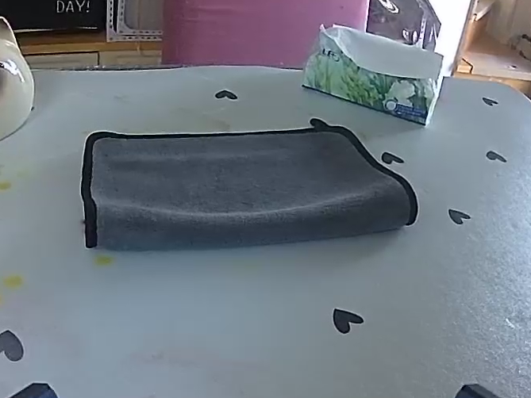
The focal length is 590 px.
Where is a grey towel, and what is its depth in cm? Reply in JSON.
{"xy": [303, 183], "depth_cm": 56.7}
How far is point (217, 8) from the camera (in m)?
1.859
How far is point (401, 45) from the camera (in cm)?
71.8
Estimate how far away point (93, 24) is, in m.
2.081
